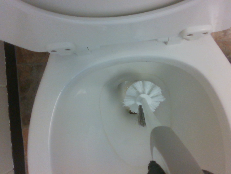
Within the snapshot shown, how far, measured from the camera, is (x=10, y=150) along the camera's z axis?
2.072ft

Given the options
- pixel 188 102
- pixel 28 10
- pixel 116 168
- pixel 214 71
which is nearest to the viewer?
pixel 28 10

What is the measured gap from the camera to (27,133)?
717mm

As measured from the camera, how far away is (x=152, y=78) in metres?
0.509

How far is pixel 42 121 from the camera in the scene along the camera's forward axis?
335 millimetres

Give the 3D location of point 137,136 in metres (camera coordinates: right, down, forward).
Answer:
(0.051, 0.122, 0.518)

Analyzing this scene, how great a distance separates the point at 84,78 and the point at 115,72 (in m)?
0.093

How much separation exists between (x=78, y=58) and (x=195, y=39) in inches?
7.14

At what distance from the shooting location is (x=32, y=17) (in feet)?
0.735

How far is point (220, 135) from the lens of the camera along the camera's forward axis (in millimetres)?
349

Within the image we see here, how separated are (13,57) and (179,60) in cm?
56.9

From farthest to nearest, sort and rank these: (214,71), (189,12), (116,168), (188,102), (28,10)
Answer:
(116,168), (188,102), (214,71), (189,12), (28,10)

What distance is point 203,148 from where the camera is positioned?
1.319 ft

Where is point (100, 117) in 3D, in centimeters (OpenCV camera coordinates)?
(-3.5, 7.2, 49.0)

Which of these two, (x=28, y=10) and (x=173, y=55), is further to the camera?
(x=173, y=55)

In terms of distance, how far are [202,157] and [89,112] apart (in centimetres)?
23.4

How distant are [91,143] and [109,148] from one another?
2.12 inches

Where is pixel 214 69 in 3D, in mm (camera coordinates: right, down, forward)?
(145, -22, 327)

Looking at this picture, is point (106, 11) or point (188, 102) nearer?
point (106, 11)

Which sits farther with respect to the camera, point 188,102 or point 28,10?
point 188,102

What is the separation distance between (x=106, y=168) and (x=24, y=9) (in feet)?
1.181

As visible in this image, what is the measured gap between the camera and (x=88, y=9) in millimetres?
230

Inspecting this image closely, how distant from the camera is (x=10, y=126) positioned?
646mm
